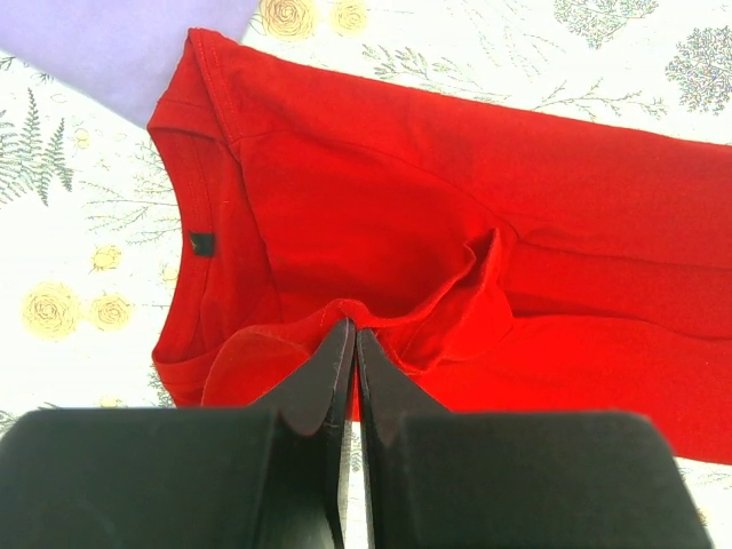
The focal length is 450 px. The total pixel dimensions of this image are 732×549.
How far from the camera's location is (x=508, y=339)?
0.33 m

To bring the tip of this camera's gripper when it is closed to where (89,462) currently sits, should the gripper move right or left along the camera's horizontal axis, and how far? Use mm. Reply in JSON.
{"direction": "left", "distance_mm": 17}

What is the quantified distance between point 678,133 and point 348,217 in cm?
25.3

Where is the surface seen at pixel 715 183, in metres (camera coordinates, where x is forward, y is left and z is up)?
(0.327, -0.264, 0.070)

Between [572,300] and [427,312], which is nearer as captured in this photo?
[427,312]

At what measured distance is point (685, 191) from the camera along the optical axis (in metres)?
0.33

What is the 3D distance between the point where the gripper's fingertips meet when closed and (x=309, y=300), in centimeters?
16.9

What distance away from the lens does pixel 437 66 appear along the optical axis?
0.31 metres

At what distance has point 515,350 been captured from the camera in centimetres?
33.5

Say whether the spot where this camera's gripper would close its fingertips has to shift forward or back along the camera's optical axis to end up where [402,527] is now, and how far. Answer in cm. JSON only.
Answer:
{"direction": "back", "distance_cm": 11.5}

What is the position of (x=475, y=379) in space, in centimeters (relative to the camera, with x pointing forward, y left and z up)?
(33.6, -8.9, -7.5)

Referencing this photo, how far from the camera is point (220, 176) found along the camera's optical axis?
0.30m

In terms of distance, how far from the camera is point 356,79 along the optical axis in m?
0.30

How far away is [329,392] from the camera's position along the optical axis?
0.284ft

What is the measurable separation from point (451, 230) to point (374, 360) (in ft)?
0.74

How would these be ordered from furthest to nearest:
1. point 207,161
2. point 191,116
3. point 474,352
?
point 474,352 → point 207,161 → point 191,116

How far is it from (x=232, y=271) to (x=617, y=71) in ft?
1.01

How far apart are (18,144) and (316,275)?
0.719ft

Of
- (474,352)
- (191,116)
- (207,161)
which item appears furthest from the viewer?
(474,352)

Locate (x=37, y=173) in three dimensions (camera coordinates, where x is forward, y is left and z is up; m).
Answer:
(0.302, 0.218, 0.072)

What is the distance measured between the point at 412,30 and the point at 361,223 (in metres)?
0.14

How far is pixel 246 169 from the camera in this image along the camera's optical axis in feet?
0.97

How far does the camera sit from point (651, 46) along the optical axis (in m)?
0.32

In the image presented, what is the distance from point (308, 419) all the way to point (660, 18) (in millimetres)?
391

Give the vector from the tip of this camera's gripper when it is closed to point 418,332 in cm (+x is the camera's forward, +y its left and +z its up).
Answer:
(16.5, -4.4, -1.9)

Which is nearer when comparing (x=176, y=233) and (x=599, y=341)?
(x=176, y=233)

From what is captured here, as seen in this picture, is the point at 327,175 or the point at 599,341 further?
the point at 599,341
